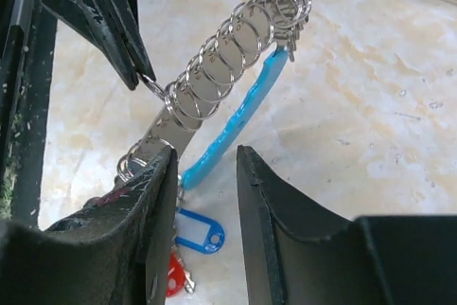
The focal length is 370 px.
| the red tag at (175, 284) distance (gripper tips) | 12.3 cm |
